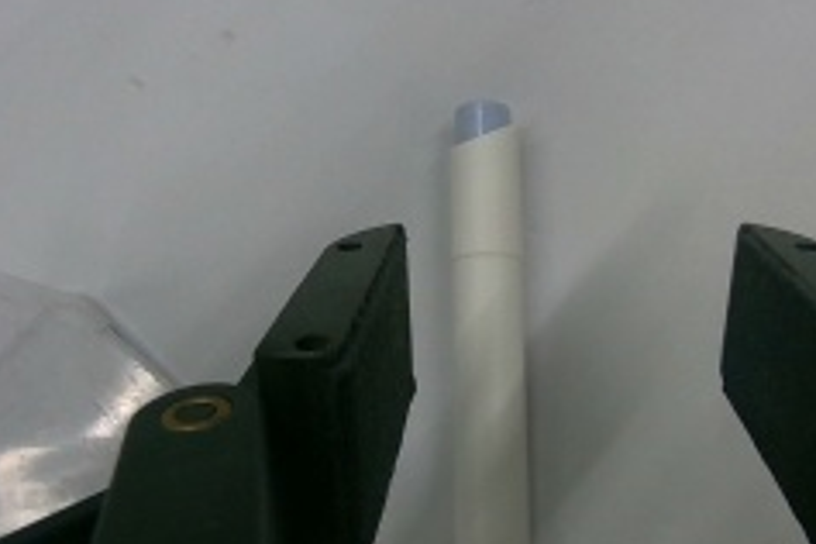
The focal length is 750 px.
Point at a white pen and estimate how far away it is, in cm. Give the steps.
Pixel: (490, 421)
Edge pixels: (458, 415), (527, 414)
Size in pixels = √((527 - 458)² + (415 - 414)²) = 69 px
Physical size ≈ 1.2 cm
Depth = focal length × physical size / size in pixels = 750 × 1.2 / 69 = 13.0 cm
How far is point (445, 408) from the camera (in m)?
0.138
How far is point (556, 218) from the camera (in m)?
0.143
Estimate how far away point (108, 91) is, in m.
0.150
